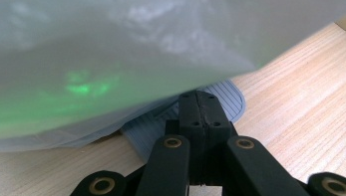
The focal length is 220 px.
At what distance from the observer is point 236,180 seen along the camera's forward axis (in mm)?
63

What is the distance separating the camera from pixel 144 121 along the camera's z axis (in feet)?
0.36

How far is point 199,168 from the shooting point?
80 mm

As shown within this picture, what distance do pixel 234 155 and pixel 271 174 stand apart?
12mm

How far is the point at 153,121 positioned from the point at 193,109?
2.6 cm

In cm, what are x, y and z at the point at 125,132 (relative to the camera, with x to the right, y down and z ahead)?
(-2.3, 1.7, 10.3)

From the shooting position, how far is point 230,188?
0.07 metres

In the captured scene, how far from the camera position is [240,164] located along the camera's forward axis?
60 mm

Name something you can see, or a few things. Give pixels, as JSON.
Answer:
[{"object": "grey ribbed pedal", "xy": [228, 99]}, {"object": "white plastic bag", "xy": [117, 44]}]

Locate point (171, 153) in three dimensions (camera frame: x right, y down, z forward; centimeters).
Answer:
(0.0, 1.7, 6.6)

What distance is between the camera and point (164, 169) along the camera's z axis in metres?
0.06

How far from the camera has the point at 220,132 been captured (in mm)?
76

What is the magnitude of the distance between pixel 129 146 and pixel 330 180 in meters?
0.08

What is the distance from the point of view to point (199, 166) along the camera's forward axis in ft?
0.26
